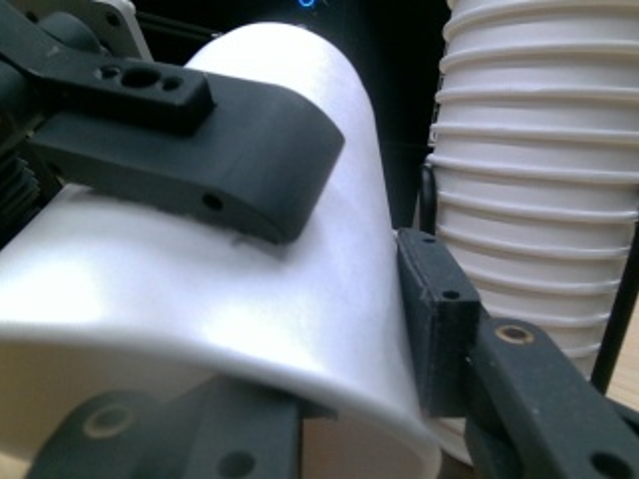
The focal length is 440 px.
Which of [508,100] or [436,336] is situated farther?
[508,100]

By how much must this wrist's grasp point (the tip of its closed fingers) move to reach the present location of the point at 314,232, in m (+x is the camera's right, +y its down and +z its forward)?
(-0.012, -0.008, -0.036)

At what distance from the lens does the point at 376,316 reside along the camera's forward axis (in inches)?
3.02

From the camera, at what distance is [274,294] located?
0.065 m

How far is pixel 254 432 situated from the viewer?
0.172 ft

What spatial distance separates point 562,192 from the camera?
146 mm

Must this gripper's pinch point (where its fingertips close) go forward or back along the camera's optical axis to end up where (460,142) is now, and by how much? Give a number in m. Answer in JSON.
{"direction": "forward", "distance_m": 0.052}

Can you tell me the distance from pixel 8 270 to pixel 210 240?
0.028 metres

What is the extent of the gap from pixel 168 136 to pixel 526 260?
0.133 meters

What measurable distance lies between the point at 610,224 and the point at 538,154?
37 mm

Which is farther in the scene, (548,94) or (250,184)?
(548,94)

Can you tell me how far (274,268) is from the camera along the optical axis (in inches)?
2.66

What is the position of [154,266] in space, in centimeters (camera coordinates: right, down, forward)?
(-2.3, 0.4, 6.2)

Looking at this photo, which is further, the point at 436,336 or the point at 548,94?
the point at 548,94

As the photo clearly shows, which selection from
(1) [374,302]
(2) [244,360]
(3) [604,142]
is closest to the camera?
(2) [244,360]

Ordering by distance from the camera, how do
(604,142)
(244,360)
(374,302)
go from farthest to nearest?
1. (604,142)
2. (374,302)
3. (244,360)

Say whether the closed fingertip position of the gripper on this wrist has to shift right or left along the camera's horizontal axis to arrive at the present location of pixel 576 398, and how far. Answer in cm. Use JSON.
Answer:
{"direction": "right", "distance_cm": 2.3}

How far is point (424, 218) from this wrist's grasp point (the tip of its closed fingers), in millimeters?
70

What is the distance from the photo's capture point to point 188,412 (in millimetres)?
61

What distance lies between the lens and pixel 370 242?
0.293 ft

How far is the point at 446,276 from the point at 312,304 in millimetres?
31

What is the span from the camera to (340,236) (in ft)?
0.265

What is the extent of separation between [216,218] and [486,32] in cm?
13.9

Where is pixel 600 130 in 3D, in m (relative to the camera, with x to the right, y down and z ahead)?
(0.091, -0.035, 0.138)

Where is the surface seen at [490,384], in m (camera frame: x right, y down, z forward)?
(0.027, 0.022, 0.067)

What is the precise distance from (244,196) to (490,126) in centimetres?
12.0

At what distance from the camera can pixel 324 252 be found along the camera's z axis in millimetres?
75
